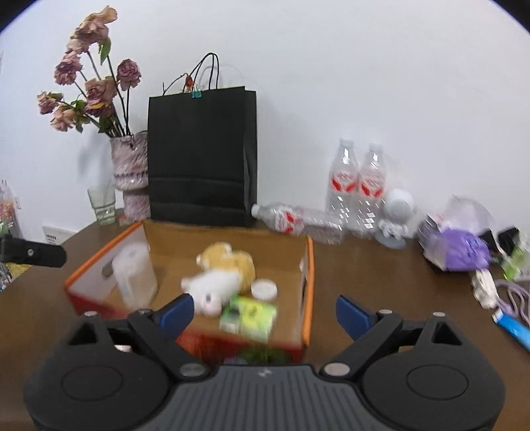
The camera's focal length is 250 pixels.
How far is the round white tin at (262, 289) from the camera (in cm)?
38.9
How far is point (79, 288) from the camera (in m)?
0.28
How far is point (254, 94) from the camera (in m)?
0.51
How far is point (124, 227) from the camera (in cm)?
59.2
